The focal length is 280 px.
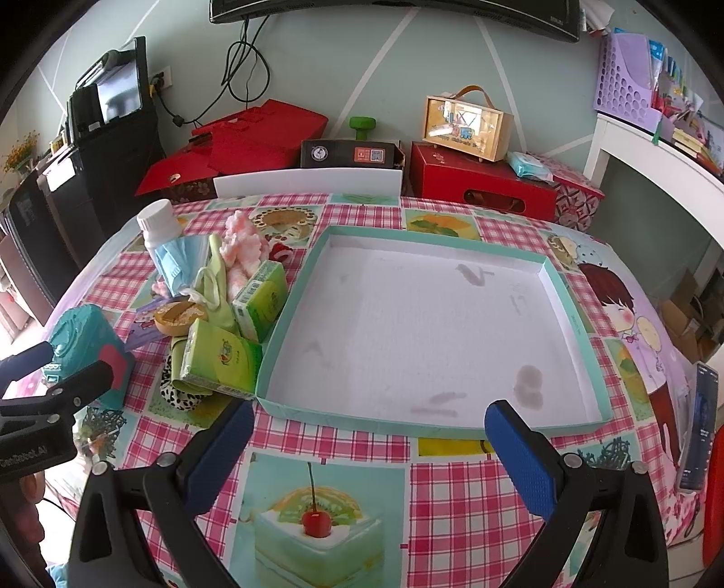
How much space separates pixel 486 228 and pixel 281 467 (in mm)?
413

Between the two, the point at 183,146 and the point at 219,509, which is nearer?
the point at 219,509

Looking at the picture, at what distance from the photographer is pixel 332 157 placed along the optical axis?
0.46 metres

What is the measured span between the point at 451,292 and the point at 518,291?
3.53 inches

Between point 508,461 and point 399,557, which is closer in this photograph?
point 508,461

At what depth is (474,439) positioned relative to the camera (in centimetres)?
18.5

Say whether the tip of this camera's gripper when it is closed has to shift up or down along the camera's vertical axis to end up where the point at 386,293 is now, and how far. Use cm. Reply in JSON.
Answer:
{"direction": "up", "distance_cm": 6.3}

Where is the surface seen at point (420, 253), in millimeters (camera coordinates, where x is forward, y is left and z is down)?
(332, -65, -80)

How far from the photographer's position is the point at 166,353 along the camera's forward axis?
0.23m

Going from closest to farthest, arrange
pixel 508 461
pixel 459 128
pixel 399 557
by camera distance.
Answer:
pixel 508 461 → pixel 399 557 → pixel 459 128

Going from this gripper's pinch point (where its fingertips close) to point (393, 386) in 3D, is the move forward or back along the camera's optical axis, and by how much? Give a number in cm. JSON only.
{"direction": "forward", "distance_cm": 8.7}

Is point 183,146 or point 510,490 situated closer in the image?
point 510,490

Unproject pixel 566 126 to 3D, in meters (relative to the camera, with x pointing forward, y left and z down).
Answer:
(0.523, -0.608, -0.586)

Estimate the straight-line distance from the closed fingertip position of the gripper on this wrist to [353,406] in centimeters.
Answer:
8.2

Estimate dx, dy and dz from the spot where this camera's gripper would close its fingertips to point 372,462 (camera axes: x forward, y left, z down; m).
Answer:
(0.048, -0.003, 0.064)

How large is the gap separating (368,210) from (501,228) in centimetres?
21.7

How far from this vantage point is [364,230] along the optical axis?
323mm

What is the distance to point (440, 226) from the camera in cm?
38.6

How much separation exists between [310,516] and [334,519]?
0.053 ft

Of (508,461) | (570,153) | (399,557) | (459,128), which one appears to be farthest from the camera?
(570,153)

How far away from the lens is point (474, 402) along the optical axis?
0.20 m

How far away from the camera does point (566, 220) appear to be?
0.57 metres

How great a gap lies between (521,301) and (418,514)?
24.7 cm

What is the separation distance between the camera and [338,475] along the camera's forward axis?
0.17 metres

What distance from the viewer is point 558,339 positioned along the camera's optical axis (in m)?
0.25

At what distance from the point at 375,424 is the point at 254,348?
114mm

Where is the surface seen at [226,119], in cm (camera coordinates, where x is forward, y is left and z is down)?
(52.2, 37.0, -52.4)
